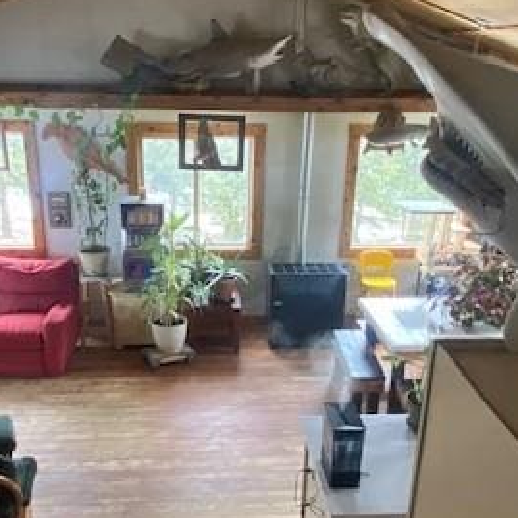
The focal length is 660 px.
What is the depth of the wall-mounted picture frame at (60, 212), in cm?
604.7
